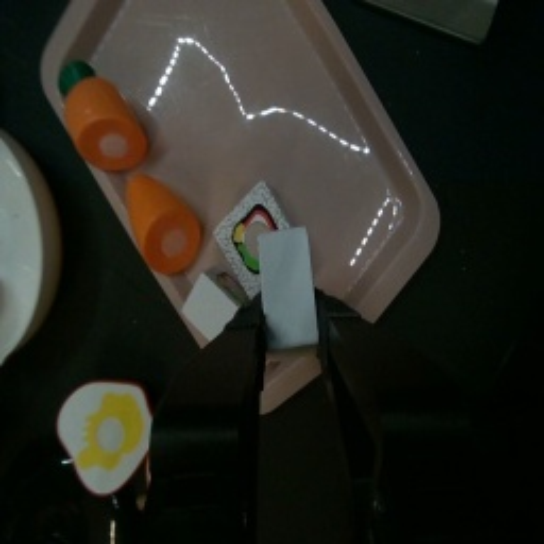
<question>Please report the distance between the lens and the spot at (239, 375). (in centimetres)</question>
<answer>8.8 cm</answer>
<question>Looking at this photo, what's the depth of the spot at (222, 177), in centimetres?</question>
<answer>21.7 cm</answer>
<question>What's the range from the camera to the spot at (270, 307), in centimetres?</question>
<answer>12.9 cm</answer>
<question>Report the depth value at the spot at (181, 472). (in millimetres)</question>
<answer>72 mm</answer>
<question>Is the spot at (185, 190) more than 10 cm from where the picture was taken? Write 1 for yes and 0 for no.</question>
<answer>1</answer>
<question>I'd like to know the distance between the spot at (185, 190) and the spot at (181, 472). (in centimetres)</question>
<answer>16.7 cm</answer>
